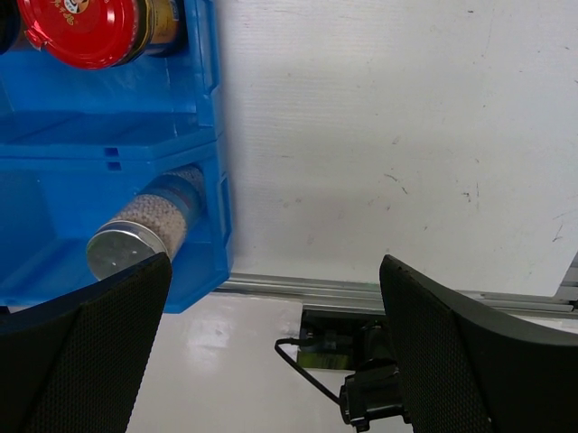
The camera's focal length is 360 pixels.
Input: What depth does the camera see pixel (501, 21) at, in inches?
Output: 12.1
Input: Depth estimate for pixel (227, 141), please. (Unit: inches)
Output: 14.6
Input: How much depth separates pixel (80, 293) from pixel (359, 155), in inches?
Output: 10.7
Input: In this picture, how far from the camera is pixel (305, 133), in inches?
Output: 14.2
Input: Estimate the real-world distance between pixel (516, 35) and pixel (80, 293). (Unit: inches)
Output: 15.1
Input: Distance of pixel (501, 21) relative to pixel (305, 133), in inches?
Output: 7.8
